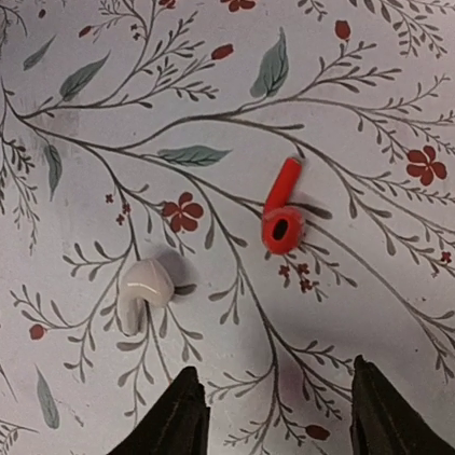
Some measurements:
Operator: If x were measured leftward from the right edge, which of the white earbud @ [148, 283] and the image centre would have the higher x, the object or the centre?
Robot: the object
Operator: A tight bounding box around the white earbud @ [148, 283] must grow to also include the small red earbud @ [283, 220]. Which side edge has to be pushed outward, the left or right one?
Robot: right
